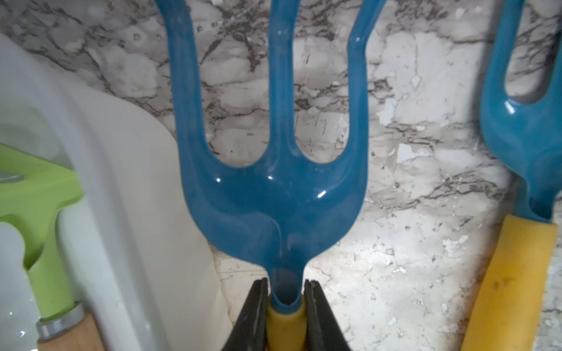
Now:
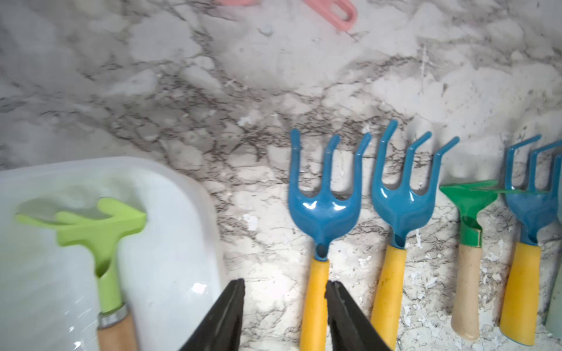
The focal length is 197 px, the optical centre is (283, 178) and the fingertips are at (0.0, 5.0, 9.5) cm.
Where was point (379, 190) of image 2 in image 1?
[496, 109]
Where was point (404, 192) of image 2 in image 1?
[552, 109]
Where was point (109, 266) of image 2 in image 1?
[41, 253]
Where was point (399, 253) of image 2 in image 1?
[541, 232]
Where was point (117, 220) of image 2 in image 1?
[45, 184]
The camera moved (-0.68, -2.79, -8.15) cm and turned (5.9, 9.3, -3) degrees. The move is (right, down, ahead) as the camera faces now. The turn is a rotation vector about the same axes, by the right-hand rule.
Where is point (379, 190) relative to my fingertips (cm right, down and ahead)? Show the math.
In image 1: (496, 109)
Lens distortion: small
Corrected for the turn = (496, 109) rotated by (-5.9, -9.3, 3) degrees = (435, 147)
Shift in x = 435 - 379 = 56 px
Pixels from centre = 435 - 283 = 152 px
Depth = (focal length × move right - pixels from centre × move ahead) / shift = (197 × (-0.68) - 152 × (-8.15)) / 56 = (-133.96 - (-1238.8)) / 56 = 1104.84 / 56 = 19.7 cm
Right of the camera = (x - centre x) × depth / focal length = (379 - 283) × 19.7 / 197 = 9.6 cm
Down from the camera = (y - centre y) × depth / focal length = (190 - 178) × 19.7 / 197 = 1.2 cm
Offset = (right, down, depth) - fingertips = (9.6, 1.2, 19.7) - (0.0, 5.0, 9.5) = (9.6, -3.8, 10.2) cm
Between the fingers? no
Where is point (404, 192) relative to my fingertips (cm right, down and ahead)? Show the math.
In image 1: (552, 109)
Lens distortion: small
Corrected for the turn = (552, 109) rotated by (-5.9, -9.3, 3) degrees = (474, 151)
Shift in x = 474 - 404 = 70 px
Pixels from centre = 474 - 283 = 191 px
Depth = (focal length × move right - pixels from centre × move ahead) / shift = (197 × (-0.68) - 191 × (-8.15)) / 70 = (-133.96 - (-1556.65)) / 70 = 1422.69 / 70 = 20.3 cm
Right of the camera ≈ 12.5 cm
Down from the camera ≈ 1.3 cm
Offset = (right, down, depth) - fingertips = (12.5, 1.3, 20.3) - (0.0, 5.0, 9.5) = (12.5, -3.7, 10.8) cm
Between the fingers? no
